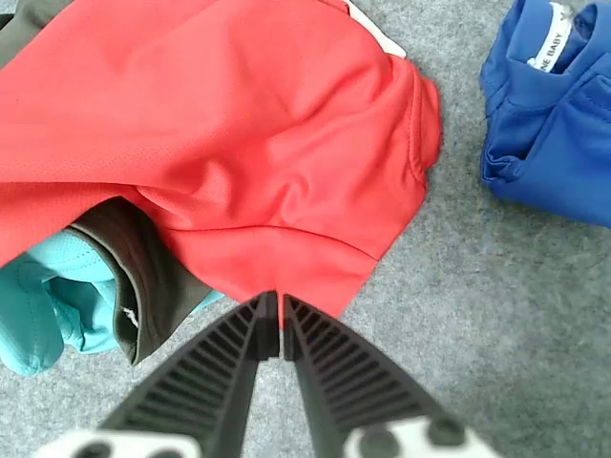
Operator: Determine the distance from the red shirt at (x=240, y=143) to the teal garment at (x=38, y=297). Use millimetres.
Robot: 106
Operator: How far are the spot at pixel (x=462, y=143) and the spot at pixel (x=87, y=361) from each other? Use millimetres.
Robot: 242
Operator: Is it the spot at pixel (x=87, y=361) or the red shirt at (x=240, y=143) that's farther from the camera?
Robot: spot at pixel (x=87, y=361)
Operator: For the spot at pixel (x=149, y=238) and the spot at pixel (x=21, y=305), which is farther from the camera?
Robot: spot at pixel (x=149, y=238)
